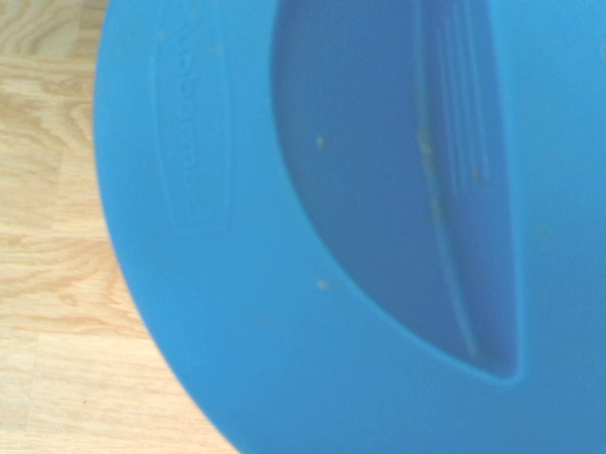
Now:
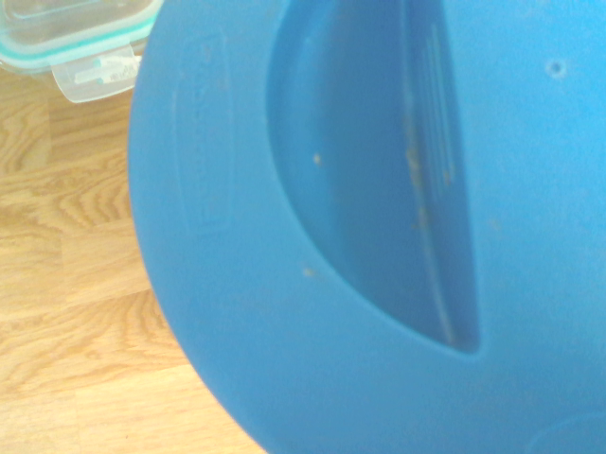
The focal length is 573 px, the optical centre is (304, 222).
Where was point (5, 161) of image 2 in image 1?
[18, 38]
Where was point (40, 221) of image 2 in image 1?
[43, 125]
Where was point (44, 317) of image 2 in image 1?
[22, 239]
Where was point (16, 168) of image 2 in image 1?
[29, 51]
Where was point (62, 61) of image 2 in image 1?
out of view
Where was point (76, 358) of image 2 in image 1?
[48, 298]
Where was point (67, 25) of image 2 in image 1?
out of view
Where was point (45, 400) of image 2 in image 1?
[2, 335]
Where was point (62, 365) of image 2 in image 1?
[31, 301]
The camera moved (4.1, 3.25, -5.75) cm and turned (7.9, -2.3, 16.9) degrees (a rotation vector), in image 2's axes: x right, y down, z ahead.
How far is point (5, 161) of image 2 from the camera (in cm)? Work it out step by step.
In image 1: (18, 38)
Lens distortion: small
Without the rotation = (18, 38) rotated by (-7.9, 2.3, -16.9) degrees = (24, 206)
Disparity in y = 206 − 161 = 45 px
Pixels from centre = 206 − 222 = -16 px
Depth = (focal length × move down − pixels from centre × move ahead) ÷ disparity = (573 × 3.25 − (-16) × (-5.75)) ÷ 45 = (1862.25 − 92) ÷ 45 = 1770.25 ÷ 45 = 39.3 cm
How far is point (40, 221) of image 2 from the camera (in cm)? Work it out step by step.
In image 1: (43, 125)
Lens distortion: small
Without the rotation = (43, 125) rotated by (-7.9, 2.3, -16.9) degrees = (66, 279)
Disparity in y = 279 − 221 = 58 px
Pixels from centre = 279 − 222 = 57 px
Depth = (focal length × move down − pixels from centre × move ahead) ÷ disparity = (573 × 3.25 − 57 × (-5.75)) ÷ 58 = (1862.25 − (-327.75)) ÷ 58 = 2190 ÷ 58 = 37.8 cm
